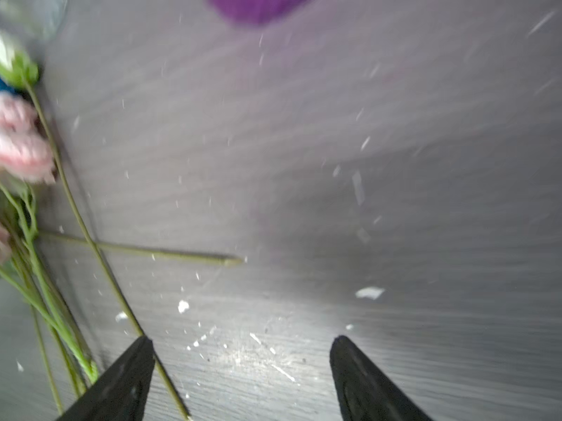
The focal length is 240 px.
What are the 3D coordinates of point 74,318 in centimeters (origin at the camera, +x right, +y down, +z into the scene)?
(-22.0, 10.8, 22.0)

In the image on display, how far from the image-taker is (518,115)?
13.4 centimetres

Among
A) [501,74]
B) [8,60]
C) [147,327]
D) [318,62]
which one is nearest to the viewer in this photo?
[501,74]

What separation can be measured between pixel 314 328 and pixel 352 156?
103 mm

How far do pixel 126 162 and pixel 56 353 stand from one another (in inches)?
8.54

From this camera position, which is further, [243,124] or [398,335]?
[243,124]

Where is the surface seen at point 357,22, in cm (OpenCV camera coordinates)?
(4.7, -11.2, 16.0)

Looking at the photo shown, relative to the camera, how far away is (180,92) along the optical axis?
0.20m

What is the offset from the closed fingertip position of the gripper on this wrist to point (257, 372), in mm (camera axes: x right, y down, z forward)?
(0, 53, 67)

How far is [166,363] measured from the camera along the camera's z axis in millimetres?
182

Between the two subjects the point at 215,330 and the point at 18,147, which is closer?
the point at 215,330

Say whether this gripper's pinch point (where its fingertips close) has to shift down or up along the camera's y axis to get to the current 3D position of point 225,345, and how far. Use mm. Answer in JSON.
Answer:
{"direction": "down", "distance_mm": 42}

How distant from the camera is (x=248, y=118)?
0.18m

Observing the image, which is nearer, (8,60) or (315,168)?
(315,168)

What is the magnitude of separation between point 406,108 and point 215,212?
138 millimetres

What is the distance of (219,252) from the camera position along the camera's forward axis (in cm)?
17.6

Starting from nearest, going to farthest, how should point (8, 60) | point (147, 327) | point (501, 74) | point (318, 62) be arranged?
point (501, 74)
point (318, 62)
point (147, 327)
point (8, 60)

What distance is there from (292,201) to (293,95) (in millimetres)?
70

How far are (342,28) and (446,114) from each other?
0.268 feet

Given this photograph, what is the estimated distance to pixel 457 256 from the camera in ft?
0.44

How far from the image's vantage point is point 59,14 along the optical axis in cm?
26.9

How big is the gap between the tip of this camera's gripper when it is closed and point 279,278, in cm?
7.0

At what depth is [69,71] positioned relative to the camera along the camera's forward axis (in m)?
0.26

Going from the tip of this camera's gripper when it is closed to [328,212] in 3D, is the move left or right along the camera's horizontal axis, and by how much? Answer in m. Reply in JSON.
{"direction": "right", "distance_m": 0.044}

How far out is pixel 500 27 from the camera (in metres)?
0.14

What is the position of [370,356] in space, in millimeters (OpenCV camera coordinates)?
(49, 77, 142)

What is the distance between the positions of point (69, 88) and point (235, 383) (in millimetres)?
357
